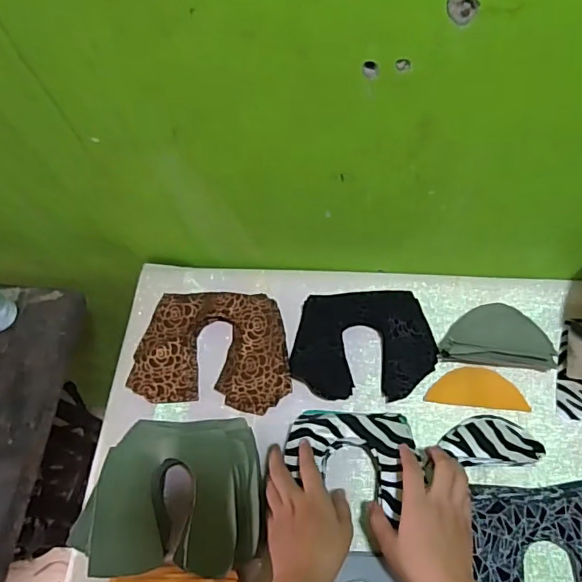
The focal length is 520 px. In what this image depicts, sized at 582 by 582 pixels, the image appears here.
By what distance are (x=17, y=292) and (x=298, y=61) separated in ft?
1.62

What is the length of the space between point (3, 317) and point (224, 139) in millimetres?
378

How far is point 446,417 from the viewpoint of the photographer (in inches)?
21.51

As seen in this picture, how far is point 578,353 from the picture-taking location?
0.53 meters

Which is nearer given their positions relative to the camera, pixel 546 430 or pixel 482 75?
pixel 482 75

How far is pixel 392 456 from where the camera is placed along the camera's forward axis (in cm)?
50.6

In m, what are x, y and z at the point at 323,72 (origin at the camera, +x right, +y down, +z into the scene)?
(0.028, -0.164, 0.415)

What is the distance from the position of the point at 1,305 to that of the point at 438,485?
553mm

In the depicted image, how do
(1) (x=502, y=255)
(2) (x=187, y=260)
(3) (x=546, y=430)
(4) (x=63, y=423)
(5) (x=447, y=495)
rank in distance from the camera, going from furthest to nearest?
1. (4) (x=63, y=423)
2. (2) (x=187, y=260)
3. (1) (x=502, y=255)
4. (3) (x=546, y=430)
5. (5) (x=447, y=495)

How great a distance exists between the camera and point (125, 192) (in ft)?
1.94

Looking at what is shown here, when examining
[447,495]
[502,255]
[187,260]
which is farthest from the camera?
[187,260]

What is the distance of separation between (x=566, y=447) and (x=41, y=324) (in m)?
0.63

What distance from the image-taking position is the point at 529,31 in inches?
14.02

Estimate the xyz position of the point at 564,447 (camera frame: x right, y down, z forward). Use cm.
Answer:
(29.5, 16.9, 50.4)

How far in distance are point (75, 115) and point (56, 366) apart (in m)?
0.31

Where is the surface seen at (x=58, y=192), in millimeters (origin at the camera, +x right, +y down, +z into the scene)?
(-242, -99, 610)

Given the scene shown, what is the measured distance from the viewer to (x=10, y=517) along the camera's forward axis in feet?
1.93

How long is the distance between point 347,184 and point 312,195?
44mm

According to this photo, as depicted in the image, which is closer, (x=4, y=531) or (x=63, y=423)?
(x=4, y=531)

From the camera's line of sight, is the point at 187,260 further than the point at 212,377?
Yes

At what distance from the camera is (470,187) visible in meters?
0.50

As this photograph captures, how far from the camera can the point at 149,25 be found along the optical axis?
0.41 metres

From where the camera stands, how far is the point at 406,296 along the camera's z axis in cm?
59.5
